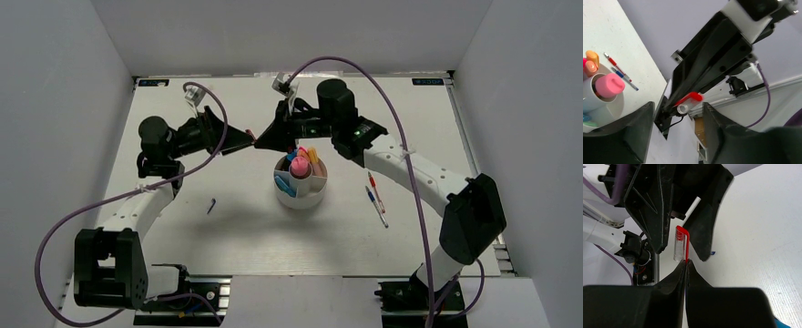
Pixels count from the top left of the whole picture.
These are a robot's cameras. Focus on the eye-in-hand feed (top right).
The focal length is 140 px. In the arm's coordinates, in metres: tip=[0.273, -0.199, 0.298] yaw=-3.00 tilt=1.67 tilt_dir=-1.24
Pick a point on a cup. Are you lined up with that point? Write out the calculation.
Cup: at (585, 95)
Going straight down, the gripper lands at: (677, 104)
Offset right in the picture ~ -0.023 m
Offset up in the picture ~ 0.088 m
Picture right, in the arm's axes = (cos(yaw), sin(yaw)) = (cos(-3.00), sin(-3.00)) = (-0.990, -0.141)
Picture up, in the arm's axes = (-sin(yaw), cos(yaw)) = (0.141, -0.990)
Move = offset right * picture right + offset up * picture up = -0.023 * (-0.990, -0.141) + 0.088 * (0.141, -0.990) = (0.035, -0.084) m
New position = tip + move = (0.273, -0.199) + (0.035, -0.084) = (0.308, -0.283) m
Length of the move = sqrt(0.035**2 + (-0.084)**2) = 0.091 m
Lined up (within 0.02 m)? 0.091 >= 0.02, so no
